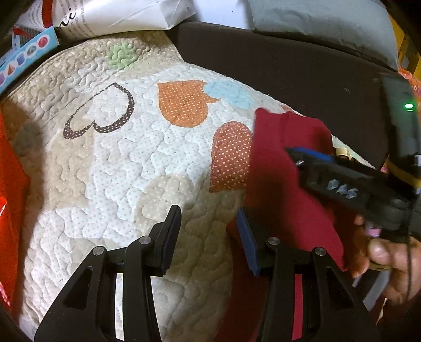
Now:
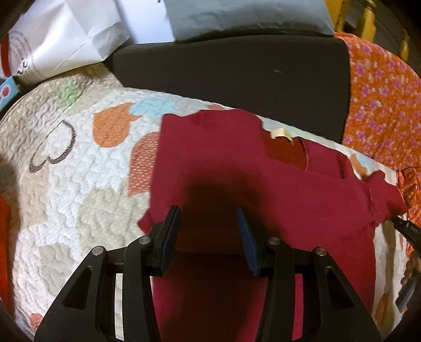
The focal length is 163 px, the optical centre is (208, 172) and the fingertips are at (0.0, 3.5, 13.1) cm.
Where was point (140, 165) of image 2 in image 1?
[223, 157]
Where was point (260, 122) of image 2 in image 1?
[330, 137]
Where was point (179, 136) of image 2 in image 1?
[274, 134]
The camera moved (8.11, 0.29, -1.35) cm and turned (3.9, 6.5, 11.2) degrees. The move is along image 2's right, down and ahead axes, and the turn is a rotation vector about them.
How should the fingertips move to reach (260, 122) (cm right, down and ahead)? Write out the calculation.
Match in image 1: (330, 137)
Lens distortion: too large to triangulate
Depth by eye: about 25.4 cm
Right of the camera: about 8.8 cm
Down from the camera: about -8.4 cm
From the fingertips = (right, down, depth) - fingertips = (8.8, -8.4, 25.4) - (0.0, 3.5, 13.1) = (8.8, -11.9, 12.3) cm
Would closing now pinch that exact spot? no
